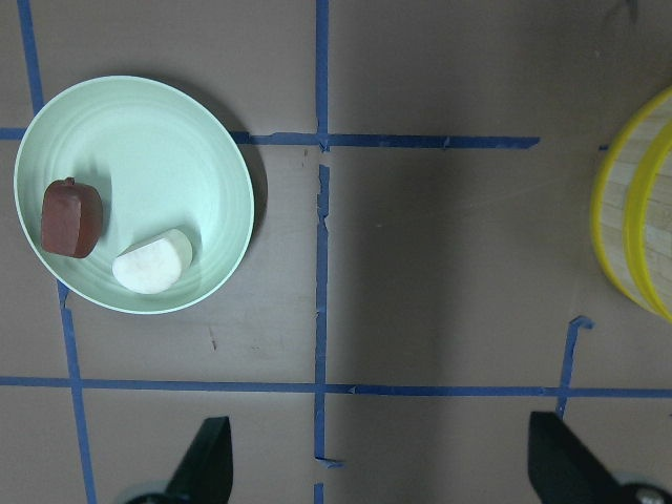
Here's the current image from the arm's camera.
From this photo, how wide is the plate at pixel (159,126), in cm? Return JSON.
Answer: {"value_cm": 19.7}
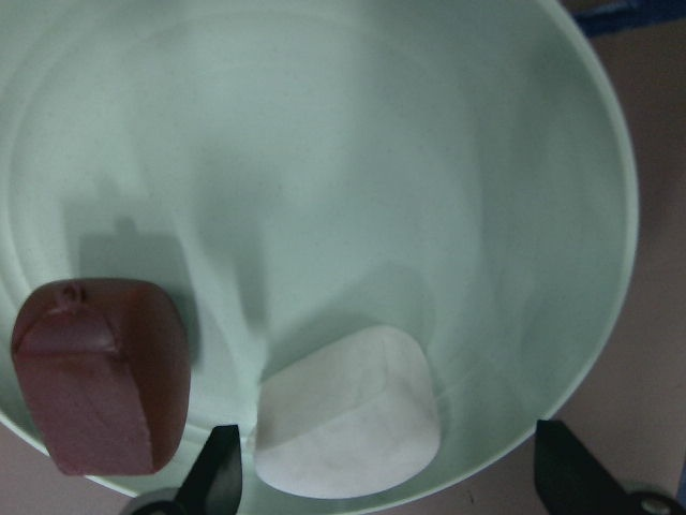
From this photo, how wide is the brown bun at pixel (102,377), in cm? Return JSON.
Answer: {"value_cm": 4.6}
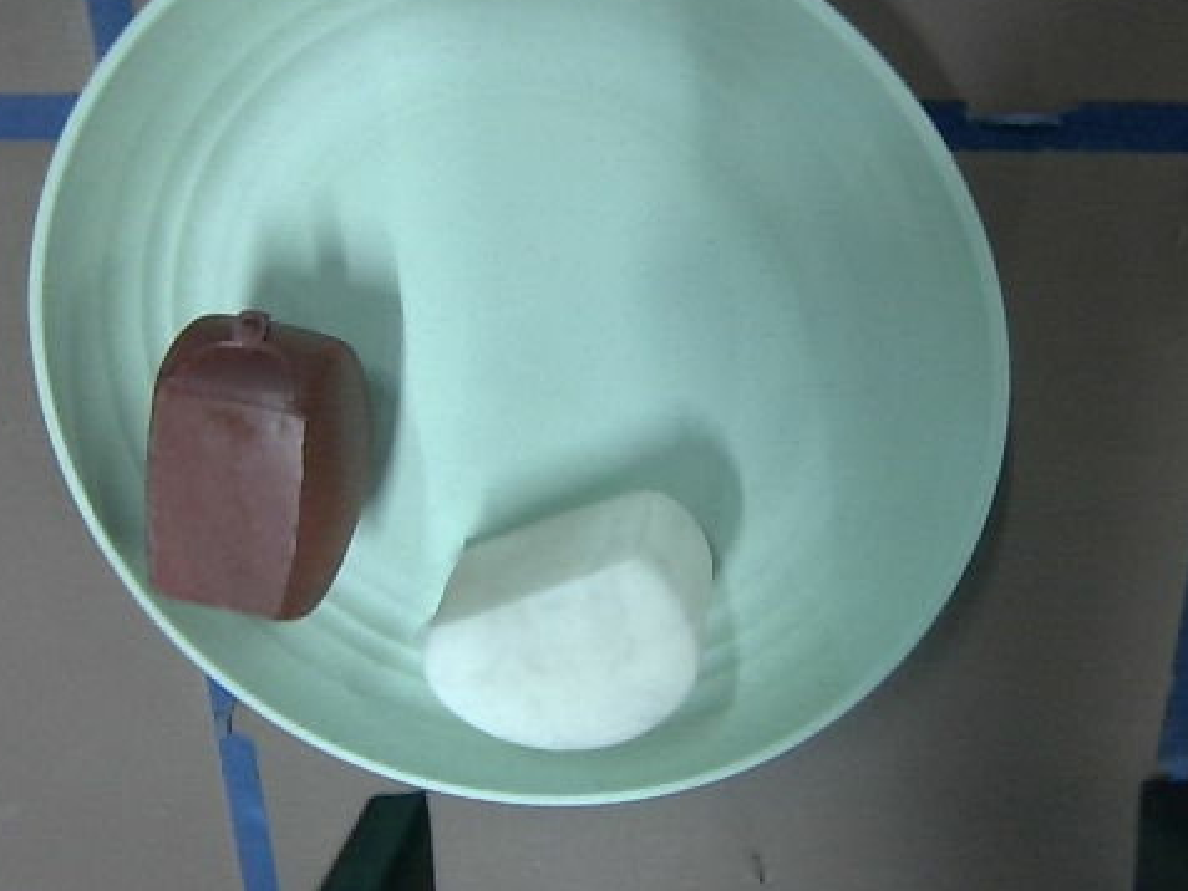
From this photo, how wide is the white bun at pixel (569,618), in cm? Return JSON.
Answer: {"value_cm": 6.3}
